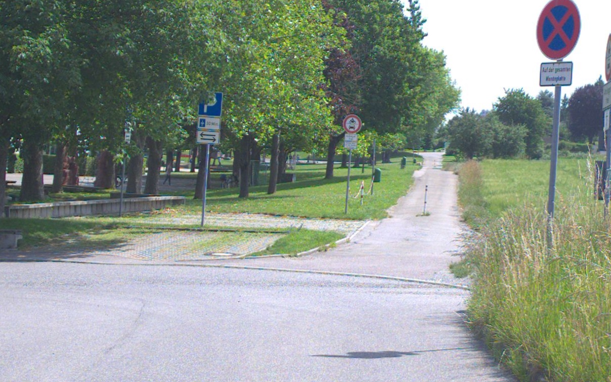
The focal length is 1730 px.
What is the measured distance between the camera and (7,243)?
38239 millimetres

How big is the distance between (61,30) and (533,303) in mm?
22793

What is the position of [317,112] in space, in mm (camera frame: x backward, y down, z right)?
(-62643, -2807, 456)

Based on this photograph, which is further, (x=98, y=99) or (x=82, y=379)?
(x=98, y=99)

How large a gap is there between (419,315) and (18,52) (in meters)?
19.1

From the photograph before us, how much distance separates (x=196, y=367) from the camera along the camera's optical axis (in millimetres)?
14402

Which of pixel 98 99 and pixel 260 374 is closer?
pixel 260 374

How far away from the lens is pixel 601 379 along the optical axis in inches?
404

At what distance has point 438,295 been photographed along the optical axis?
2398 cm

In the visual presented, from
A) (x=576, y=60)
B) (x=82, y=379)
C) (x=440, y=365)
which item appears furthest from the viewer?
(x=576, y=60)

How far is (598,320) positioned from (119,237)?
28670mm

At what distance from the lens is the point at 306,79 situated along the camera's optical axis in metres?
62.0

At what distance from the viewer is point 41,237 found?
38.7 m

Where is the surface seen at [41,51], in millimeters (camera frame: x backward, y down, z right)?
(-34939, -2770, -5294)

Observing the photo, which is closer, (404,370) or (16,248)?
(404,370)

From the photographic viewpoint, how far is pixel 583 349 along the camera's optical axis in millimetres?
11191

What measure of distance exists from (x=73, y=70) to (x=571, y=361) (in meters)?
26.0

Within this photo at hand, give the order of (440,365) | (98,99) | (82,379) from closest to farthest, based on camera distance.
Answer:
(82,379) < (440,365) < (98,99)

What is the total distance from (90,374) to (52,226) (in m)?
26.6

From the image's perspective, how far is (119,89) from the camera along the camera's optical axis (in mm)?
40105

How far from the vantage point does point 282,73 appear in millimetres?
59456

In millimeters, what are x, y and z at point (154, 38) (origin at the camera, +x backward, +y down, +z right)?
(-37116, -3222, -3234)

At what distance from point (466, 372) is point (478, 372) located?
0.10 m
